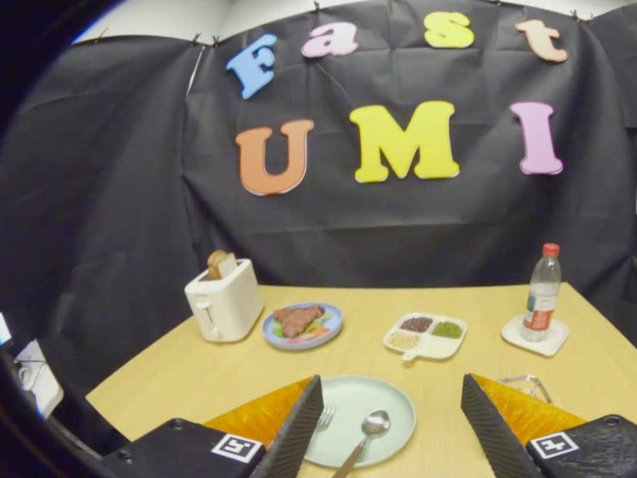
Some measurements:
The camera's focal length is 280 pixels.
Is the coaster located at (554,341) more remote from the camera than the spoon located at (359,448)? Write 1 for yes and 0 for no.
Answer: 1
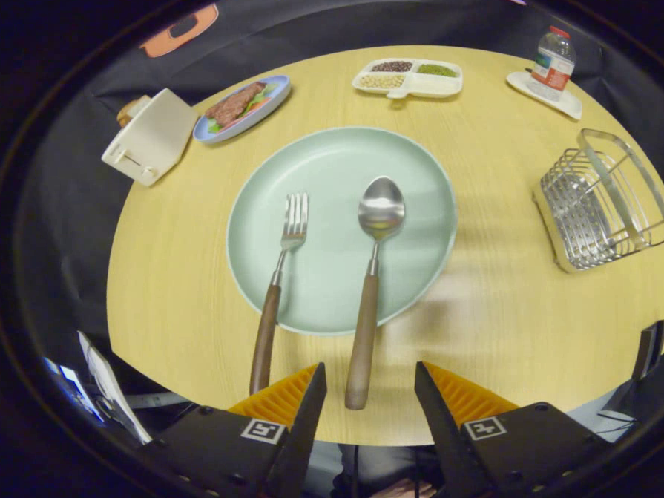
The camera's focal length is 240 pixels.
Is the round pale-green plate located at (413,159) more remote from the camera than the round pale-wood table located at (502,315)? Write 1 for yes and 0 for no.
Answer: 1
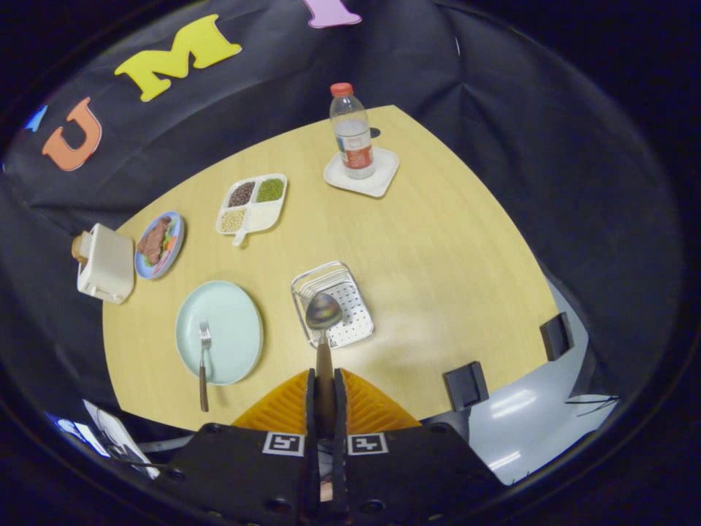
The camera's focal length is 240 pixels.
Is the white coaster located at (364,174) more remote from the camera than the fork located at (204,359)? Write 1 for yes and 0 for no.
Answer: 1
